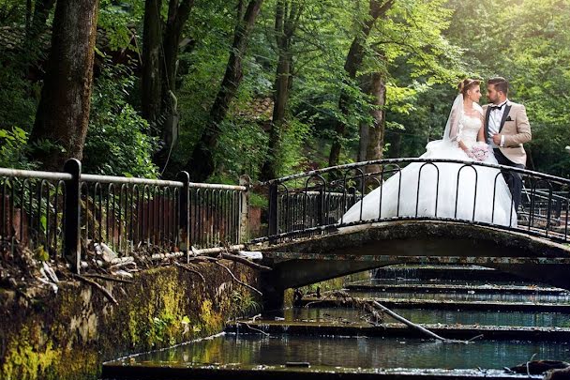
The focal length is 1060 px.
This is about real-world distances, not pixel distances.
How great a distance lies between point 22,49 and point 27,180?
10.0 meters

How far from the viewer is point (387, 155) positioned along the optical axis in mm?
45232

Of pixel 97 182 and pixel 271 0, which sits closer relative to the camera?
pixel 97 182

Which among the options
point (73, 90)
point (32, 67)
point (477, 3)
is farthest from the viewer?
point (477, 3)

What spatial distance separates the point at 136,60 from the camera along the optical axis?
2463 centimetres

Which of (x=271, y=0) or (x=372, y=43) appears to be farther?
(x=372, y=43)

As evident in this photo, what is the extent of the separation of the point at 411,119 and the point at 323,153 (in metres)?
5.48

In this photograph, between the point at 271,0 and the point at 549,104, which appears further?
the point at 549,104

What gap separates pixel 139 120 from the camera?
1725 cm

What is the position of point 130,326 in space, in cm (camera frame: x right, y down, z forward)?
(-158, 140, 1087)

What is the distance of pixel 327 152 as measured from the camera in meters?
39.6

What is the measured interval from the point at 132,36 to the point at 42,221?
14.5 metres

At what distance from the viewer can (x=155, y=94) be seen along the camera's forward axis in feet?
63.7

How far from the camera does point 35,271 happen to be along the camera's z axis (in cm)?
888

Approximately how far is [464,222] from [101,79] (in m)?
7.32

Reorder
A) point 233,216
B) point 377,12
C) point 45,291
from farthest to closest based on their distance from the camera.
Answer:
point 377,12
point 233,216
point 45,291

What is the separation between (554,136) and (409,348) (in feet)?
119

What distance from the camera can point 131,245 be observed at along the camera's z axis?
11271mm

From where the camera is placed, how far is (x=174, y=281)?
12121 millimetres

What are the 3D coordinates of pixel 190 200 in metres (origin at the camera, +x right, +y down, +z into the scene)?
(-1.17, 0.13, 13.18)

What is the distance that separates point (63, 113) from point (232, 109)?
34.6 ft

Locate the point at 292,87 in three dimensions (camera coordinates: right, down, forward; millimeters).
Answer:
(177, -2547, 26502)

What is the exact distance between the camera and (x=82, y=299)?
31.4ft
